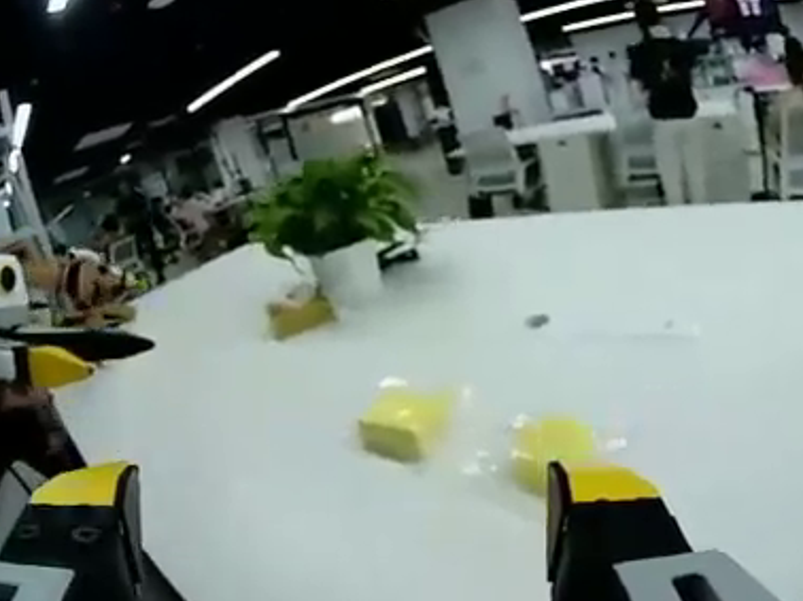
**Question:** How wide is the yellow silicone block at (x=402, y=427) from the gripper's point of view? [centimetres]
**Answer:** 9.4 centimetres.

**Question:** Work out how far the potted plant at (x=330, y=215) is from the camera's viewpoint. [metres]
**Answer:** 0.874 metres.

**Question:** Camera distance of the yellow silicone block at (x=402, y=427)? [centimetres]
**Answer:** 46.1 centimetres.

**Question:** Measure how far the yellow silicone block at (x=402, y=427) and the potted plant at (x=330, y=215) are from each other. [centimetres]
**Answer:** 50.6 centimetres.

